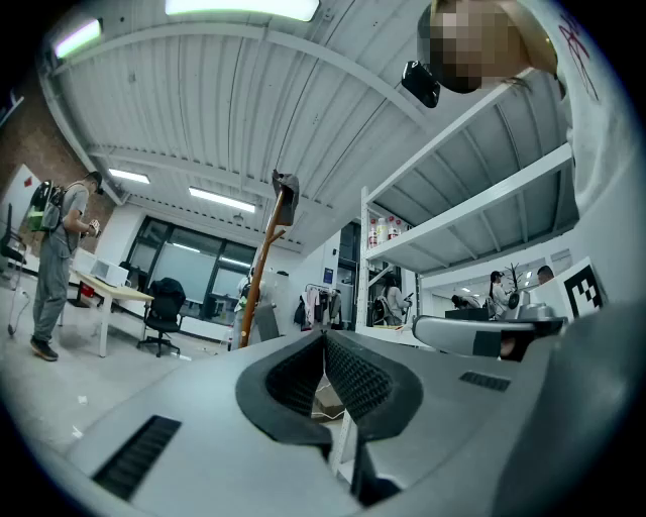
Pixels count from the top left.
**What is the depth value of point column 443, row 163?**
2 ft

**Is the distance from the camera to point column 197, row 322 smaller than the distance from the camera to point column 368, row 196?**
no

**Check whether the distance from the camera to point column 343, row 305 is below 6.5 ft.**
no

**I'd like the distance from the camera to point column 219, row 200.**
7 ft

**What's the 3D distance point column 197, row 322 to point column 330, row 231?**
13 ft

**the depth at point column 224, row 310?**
11 ft

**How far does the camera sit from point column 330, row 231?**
10 ft

